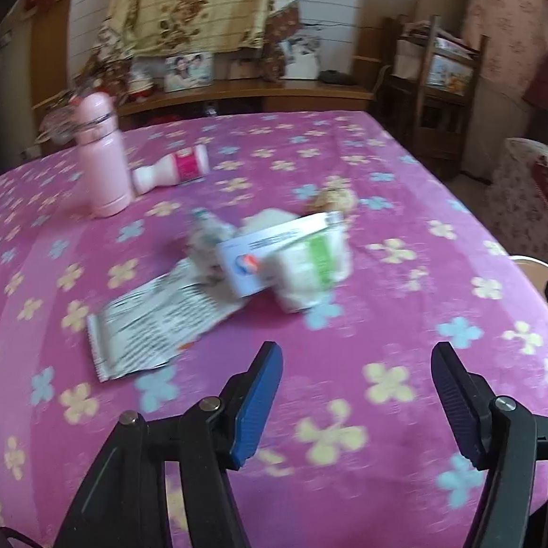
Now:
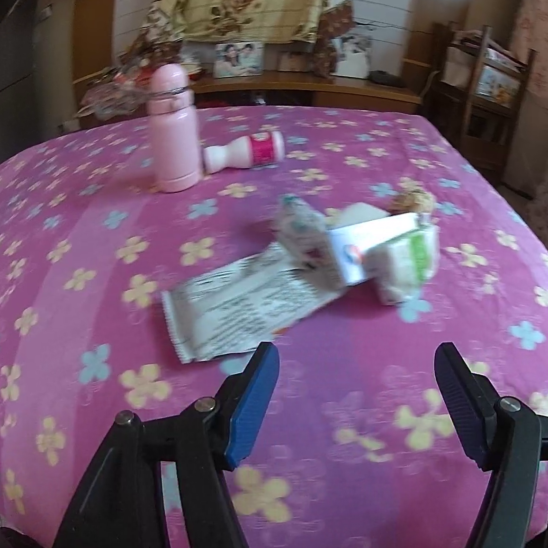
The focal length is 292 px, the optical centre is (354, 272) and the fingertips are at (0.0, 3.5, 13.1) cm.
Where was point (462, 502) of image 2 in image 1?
[375, 519]
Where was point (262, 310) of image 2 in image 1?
[163, 327]
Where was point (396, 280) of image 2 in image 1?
[292, 286]
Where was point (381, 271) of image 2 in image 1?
[276, 278]
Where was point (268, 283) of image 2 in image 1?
[169, 301]
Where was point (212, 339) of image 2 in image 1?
[123, 357]
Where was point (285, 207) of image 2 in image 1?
[195, 222]
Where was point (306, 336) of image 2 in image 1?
[208, 350]
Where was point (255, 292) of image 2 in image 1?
[158, 311]
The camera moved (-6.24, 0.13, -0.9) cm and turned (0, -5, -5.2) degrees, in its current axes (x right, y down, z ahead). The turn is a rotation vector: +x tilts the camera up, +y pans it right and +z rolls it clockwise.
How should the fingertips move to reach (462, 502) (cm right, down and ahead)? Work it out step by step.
Same point in image 1: (375, 519)
Lens distortion: too large to triangulate
Depth by eye: about 14.3 cm
Right of the camera: about 7.4 cm
Down from the camera: about 15.7 cm
Offset = (right, down, depth) - fingertips = (7.4, 15.7, 14.3) - (0.0, 3.5, 13.1) = (7.4, 12.2, 1.2) cm
Would closing now pinch that exact spot? no
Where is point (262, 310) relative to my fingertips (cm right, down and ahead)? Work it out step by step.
Same point in image 1: (163, 327)
Lens distortion: too large to triangulate
Depth by eye: about 20.2 cm
Right of the camera: about -6.7 cm
Down from the camera: about 2.7 cm
Offset = (right, down, depth) - fingertips = (-6.7, 2.7, 20.2) - (0.0, 3.5, 13.1) = (-6.7, -0.8, 7.1) cm
Would closing now pinch that exact spot? no
